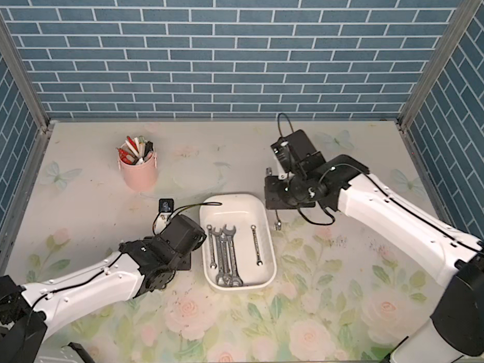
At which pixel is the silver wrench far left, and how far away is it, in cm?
(259, 261), 92.9 cm
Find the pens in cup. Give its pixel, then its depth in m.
(137, 150), 1.031 m
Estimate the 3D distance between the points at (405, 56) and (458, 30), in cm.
13.7
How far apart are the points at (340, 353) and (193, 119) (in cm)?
78.6
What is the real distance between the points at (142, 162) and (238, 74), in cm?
39.6
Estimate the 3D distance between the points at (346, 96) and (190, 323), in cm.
81.4
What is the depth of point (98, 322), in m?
0.84
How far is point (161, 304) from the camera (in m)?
0.86
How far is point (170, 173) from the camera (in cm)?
110.4
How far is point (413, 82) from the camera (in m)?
1.17
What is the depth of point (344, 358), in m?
0.80
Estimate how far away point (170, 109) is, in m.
1.24
